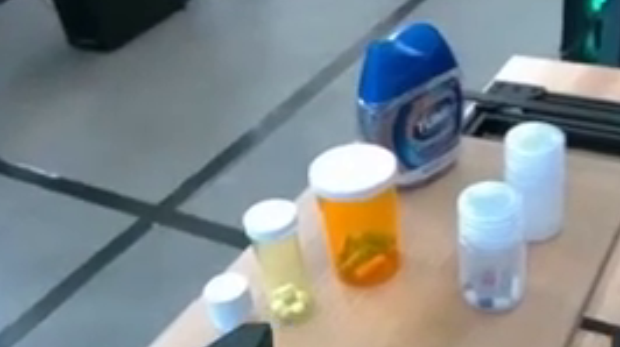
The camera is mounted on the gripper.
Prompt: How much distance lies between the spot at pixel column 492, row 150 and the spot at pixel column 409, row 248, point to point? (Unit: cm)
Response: 11cm

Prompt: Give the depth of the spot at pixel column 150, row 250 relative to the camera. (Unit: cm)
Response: 215cm

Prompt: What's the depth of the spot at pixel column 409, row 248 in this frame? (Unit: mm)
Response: 433mm

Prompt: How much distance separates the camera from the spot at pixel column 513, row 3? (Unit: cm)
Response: 319cm

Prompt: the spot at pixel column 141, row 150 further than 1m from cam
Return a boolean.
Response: true

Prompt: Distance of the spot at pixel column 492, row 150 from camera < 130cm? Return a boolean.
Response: true

